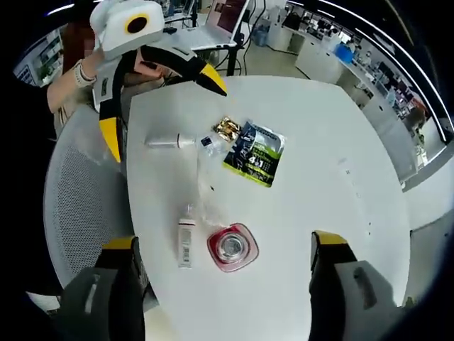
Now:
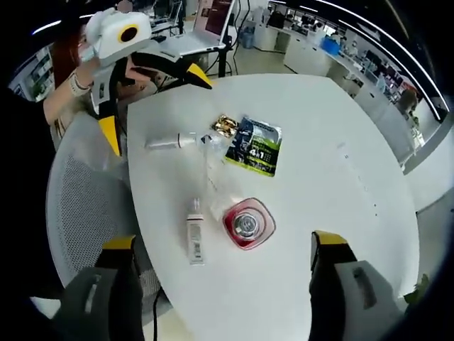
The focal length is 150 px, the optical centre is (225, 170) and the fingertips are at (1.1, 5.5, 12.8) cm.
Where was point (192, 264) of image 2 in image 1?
[180, 267]
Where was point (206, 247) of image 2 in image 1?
[195, 252]
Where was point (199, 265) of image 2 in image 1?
[187, 268]
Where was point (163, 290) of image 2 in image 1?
[152, 289]
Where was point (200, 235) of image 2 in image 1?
[190, 240]
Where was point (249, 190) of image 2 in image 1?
[243, 199]
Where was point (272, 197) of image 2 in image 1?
[266, 208]
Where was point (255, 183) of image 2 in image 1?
[250, 194]
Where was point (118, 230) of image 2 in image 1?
[113, 227]
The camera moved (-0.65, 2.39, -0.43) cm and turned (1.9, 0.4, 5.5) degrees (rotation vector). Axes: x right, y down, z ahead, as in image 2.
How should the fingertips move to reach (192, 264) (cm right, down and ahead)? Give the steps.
In image 1: (180, 267)
Lens distortion: too large to triangulate
Estimated depth ≈ 20.3 cm
Right of the camera ≈ -5.4 cm
Down from the camera ≈ 15.3 cm
Offset = (right, down, depth) - fingertips = (-5.4, 15.3, 20.3) - (1.1, 5.5, 12.8) = (-6.5, 9.8, 7.5) cm
Between the fingers? no
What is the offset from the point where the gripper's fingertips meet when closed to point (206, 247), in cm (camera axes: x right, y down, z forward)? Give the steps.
In image 1: (195, 252)
Lens distortion: too large to triangulate
Estimated depth ≈ 24.3 cm
Right of the camera ≈ -3.4 cm
Down from the camera ≈ 13.9 cm
Offset = (right, down, depth) - fingertips = (-3.4, 13.9, 24.3) - (1.1, 5.5, 12.8) = (-4.5, 8.4, 11.5) cm
Between the fingers? no
